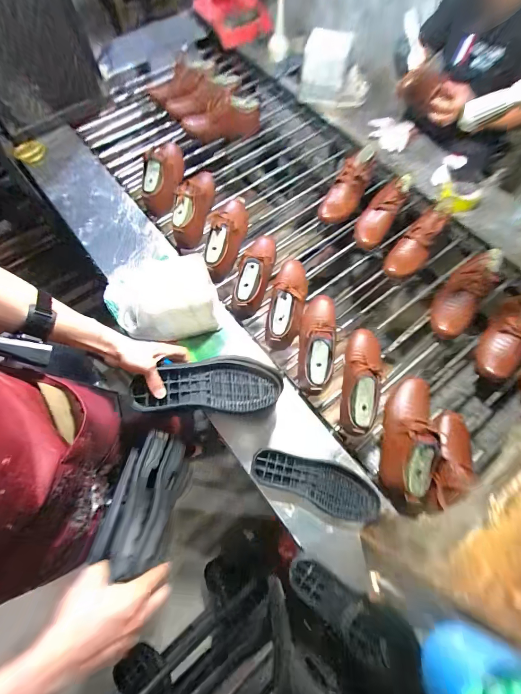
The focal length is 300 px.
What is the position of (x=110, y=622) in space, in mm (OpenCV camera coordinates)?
(-170, 312, 345)

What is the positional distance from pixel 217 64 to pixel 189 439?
1.47m

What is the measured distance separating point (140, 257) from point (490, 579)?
3.363 ft

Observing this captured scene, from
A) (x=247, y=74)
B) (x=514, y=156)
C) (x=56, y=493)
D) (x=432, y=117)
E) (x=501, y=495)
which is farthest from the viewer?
(x=514, y=156)

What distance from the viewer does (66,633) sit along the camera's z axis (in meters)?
0.32

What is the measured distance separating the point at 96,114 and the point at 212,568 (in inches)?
75.29

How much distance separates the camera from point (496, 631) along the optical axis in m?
0.27

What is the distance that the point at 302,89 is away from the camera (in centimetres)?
118.7

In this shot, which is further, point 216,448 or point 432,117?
point 216,448

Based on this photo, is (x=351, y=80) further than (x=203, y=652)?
Yes

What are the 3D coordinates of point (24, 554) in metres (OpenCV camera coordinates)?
(-0.363, 0.320, 0.468)

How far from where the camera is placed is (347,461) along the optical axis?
0.71 meters

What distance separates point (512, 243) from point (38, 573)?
1520 mm

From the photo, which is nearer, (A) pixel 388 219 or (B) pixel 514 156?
(A) pixel 388 219

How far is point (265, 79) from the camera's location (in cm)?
123.5

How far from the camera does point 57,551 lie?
51.5cm

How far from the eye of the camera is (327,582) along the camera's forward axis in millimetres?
620

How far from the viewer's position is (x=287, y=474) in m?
0.69

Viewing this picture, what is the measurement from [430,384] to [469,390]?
0.349 feet

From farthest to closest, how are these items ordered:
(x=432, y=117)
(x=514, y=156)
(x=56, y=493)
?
(x=514, y=156) → (x=432, y=117) → (x=56, y=493)

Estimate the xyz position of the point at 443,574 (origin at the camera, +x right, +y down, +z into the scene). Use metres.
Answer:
(0.220, 0.274, 0.367)

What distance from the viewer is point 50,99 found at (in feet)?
3.72

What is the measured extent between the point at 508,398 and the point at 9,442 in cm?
114.0
